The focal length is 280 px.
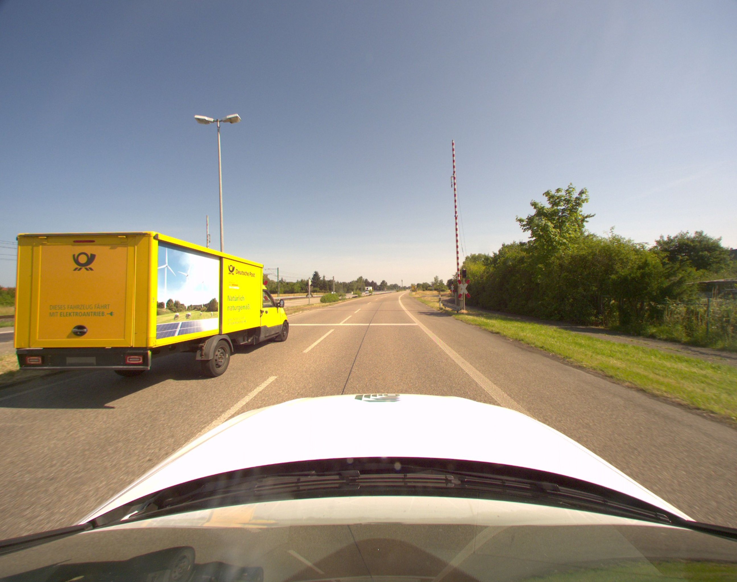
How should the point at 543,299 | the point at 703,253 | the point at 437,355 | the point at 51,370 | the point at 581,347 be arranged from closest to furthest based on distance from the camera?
the point at 51,370, the point at 437,355, the point at 581,347, the point at 543,299, the point at 703,253

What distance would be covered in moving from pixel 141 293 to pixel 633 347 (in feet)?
36.4

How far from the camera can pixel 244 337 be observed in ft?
19.8

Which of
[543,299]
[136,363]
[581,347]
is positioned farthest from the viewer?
[543,299]

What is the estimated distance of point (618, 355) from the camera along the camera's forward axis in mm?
6545

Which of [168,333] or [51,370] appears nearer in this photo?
[51,370]

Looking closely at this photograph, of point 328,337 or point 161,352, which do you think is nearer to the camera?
point 161,352

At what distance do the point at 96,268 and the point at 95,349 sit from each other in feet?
2.69

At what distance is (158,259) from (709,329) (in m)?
14.4

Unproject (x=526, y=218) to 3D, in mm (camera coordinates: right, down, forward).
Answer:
(8908, -4057, 16061)

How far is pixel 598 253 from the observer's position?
1303cm

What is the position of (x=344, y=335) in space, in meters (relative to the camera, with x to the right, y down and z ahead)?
(-1.01, 1.56, 9.45)

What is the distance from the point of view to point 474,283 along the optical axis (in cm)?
2906

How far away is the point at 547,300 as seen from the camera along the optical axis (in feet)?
52.1

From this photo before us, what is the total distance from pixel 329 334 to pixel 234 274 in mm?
4801

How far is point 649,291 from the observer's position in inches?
423

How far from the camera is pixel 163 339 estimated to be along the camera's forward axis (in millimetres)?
3764

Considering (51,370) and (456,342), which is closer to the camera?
(51,370)

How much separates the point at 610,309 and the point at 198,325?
16.9m

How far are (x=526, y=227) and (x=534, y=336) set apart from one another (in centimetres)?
953

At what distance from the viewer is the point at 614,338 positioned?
9937 mm

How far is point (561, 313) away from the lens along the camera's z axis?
1547 centimetres

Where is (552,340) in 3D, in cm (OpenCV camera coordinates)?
(561, 158, 865)
